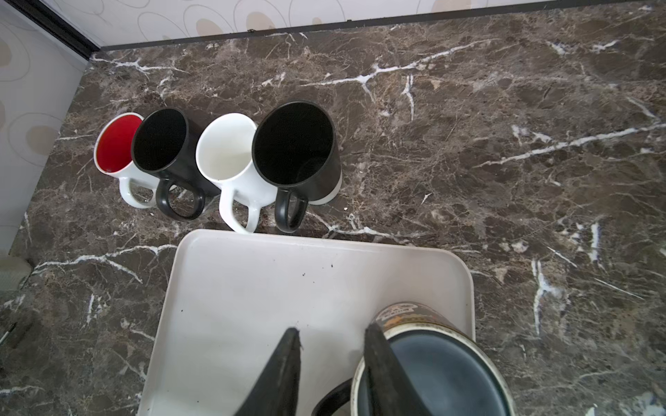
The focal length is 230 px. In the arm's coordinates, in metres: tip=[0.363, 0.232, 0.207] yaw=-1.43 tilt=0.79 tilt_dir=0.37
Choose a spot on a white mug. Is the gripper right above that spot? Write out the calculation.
White mug: at (225, 163)
Spot straight below the gripper: (367, 300)
Offset right in the image: about -0.169 m
Offset up in the image: about 0.158 m
Image right, in the arm's axes = (cos(yaw), sin(yaw)) = (cos(-1.43), sin(-1.43)) = (0.140, -0.990)
Image up, in the arm's axes = (-sin(yaw), cos(yaw)) = (0.990, 0.140)
Move = offset right * image right + offset up * image up = -0.169 * (0.140, -0.990) + 0.158 * (0.990, 0.140) = (0.133, 0.189) m
Goal = tip + move = (0.363, 0.232) + (0.133, 0.189) = (0.496, 0.421) m
Distance to move = sqrt(0.133^2 + 0.189^2) = 0.231 m
Lined up (within 0.02 m)? 0.231 >= 0.02, so no
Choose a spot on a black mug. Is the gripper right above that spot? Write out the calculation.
Black mug: at (295, 145)
Spot straight below the gripper: (367, 300)
Offset right in the image: about -0.076 m
Offset up in the image: about 0.174 m
Image right, in the arm's axes = (cos(yaw), sin(yaw)) = (cos(-1.43), sin(-1.43)) = (0.140, -0.990)
Image up, in the arm's axes = (-sin(yaw), cos(yaw)) = (0.990, 0.140)
Move = offset right * image right + offset up * image up = -0.076 * (0.140, -0.990) + 0.174 * (0.990, 0.140) = (0.162, 0.100) m
Goal = tip + move = (0.363, 0.232) + (0.162, 0.100) = (0.525, 0.332) m
Distance to move = sqrt(0.162^2 + 0.100^2) = 0.190 m
Lined up (within 0.02 m)? 0.190 >= 0.02, so no
